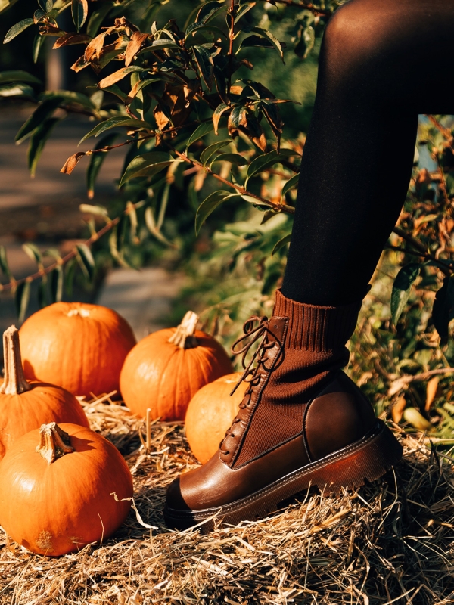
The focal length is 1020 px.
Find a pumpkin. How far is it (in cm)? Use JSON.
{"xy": [76, 346], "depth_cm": 152.3}
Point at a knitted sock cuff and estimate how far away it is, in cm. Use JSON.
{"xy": [316, 324], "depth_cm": 116.3}
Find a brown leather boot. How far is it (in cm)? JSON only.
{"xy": [289, 423], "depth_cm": 120.1}
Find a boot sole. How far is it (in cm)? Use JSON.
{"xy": [298, 481], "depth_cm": 120.5}
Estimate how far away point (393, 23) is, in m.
1.062
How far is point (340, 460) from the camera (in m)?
1.189
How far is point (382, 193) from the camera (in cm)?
111.1
